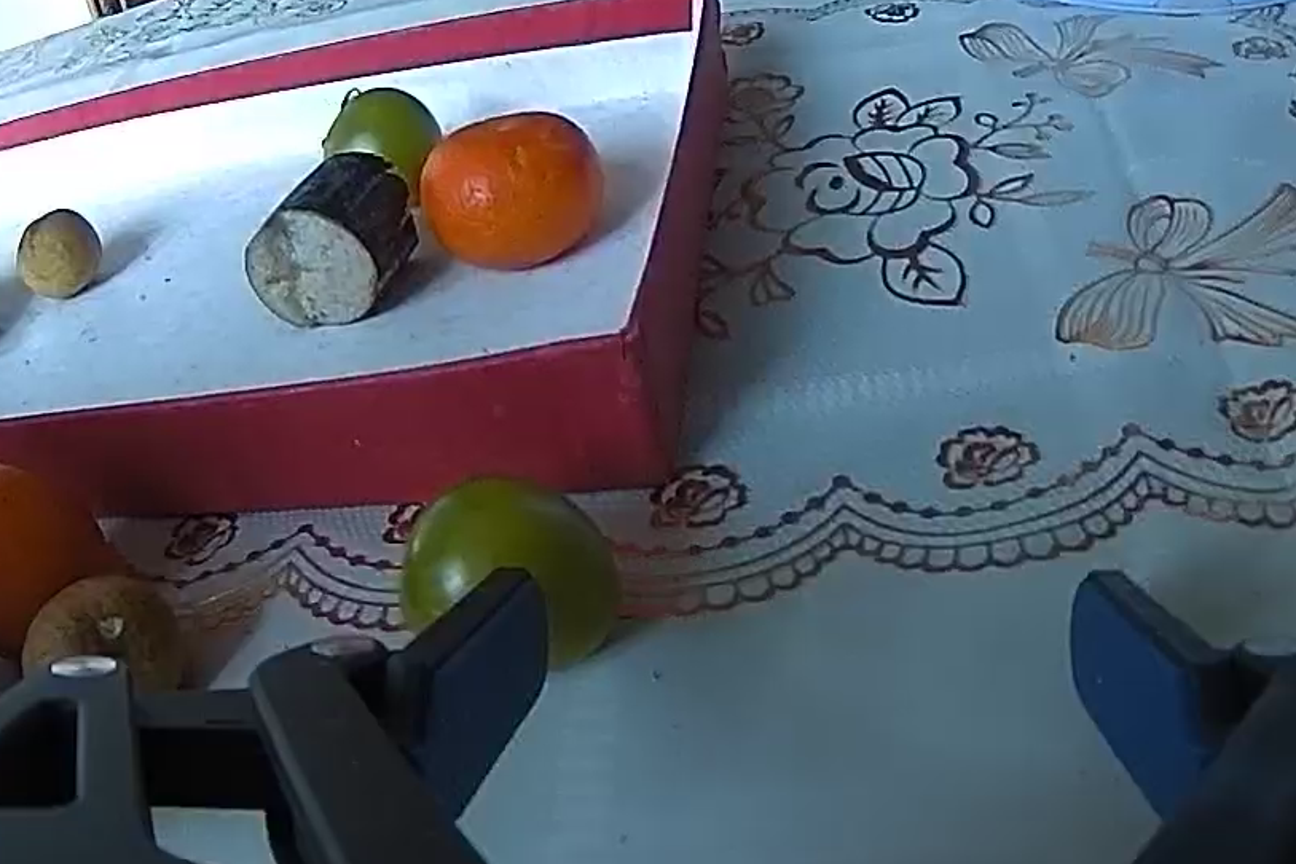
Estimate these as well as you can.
If y grows downward from the top of the photo, does the orange at (510, 193) have a smaller y than the green fruit at (485, 525)?

yes

In a depth map where nearer surfaces are rendered brighter, which of the green fruit at (485, 525) or the orange at (510, 193) would appear darker?

the orange

